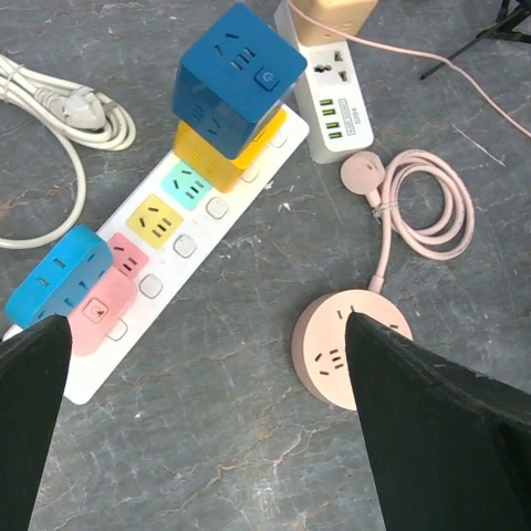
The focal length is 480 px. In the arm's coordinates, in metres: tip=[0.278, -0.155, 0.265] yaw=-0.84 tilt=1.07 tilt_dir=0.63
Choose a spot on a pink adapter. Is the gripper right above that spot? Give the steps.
Pink adapter: at (101, 312)
Where the gripper would land: (152, 344)
Offset right in the picture ≈ -0.039 m
Offset up in the picture ≈ 0.018 m
Picture right, in the arm's axes = (cos(yaw), sin(yaw)) = (cos(-0.84), sin(-0.84)) = (0.667, -0.745)
Picture up, in the arm's axes = (-sin(yaw), cos(yaw)) = (0.745, 0.667)
Move = offset right · picture right + offset up · picture up = -0.039 · (0.667, -0.745) + 0.018 · (0.745, 0.667) = (-0.013, 0.041) m
New position = tip + move = (0.278, -0.155) + (-0.013, 0.041) = (0.265, -0.114) m
Distance to move = √((-0.013)² + 0.041²) = 0.043 m
Lined up (within 0.02 m)? 0.043 ≥ 0.02, so no
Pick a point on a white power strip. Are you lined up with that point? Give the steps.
White power strip: at (92, 381)
Where the gripper would land: (152, 344)
Offset right in the picture ≈ -0.046 m
Offset up in the picture ≈ -0.027 m
Picture right, in the arm's axes = (cos(yaw), sin(yaw)) = (cos(-0.84), sin(-0.84)) = (0.667, -0.745)
Picture up, in the arm's axes = (-sin(yaw), cos(yaw)) = (0.745, 0.667)
Move = offset right · picture right + offset up · picture up = -0.046 · (0.667, -0.745) + (-0.027) · (0.745, 0.667) = (-0.051, 0.016) m
New position = tip + move = (0.278, -0.155) + (-0.051, 0.016) = (0.227, -0.139) m
Distance to move = √((-0.051)² + 0.016²) = 0.053 m
Lined up (within 0.02 m)? 0.053 ≥ 0.02, so no
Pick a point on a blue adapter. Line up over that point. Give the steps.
Blue adapter: at (59, 277)
Where the gripper would land: (152, 344)
Offset right in the picture ≈ -0.058 m
Offset up in the picture ≈ 0.032 m
Picture right, in the arm's axes = (cos(yaw), sin(yaw)) = (cos(-0.84), sin(-0.84)) = (0.667, -0.745)
Picture up, in the arm's axes = (-sin(yaw), cos(yaw)) = (0.745, 0.667)
Move = offset right · picture right + offset up · picture up = -0.058 · (0.667, -0.745) + 0.032 · (0.745, 0.667) = (-0.015, 0.065) m
New position = tip + move = (0.278, -0.155) + (-0.015, 0.065) = (0.263, -0.090) m
Distance to move = √((-0.015)² + 0.065²) = 0.067 m
Lined up before the move (within 0.02 m)? 0.067 ≥ 0.02, so no
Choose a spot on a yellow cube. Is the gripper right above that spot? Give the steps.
Yellow cube: at (217, 159)
Where the gripper would land: (152, 344)
Offset right in the picture ≈ 0.040 m
Offset up in the picture ≈ 0.131 m
Picture right, in the arm's axes = (cos(yaw), sin(yaw)) = (cos(-0.84), sin(-0.84)) = (0.667, -0.745)
Picture up, in the arm's axes = (-sin(yaw), cos(yaw)) = (0.745, 0.667)
Move = offset right · picture right + offset up · picture up = 0.040 · (0.667, -0.745) + 0.131 · (0.745, 0.667) = (0.124, 0.058) m
New position = tip + move = (0.278, -0.155) + (0.124, 0.058) = (0.402, -0.097) m
Distance to move = √(0.124² + 0.058²) = 0.137 m
Lined up (within 0.02 m)? 0.137 ≥ 0.02, so no
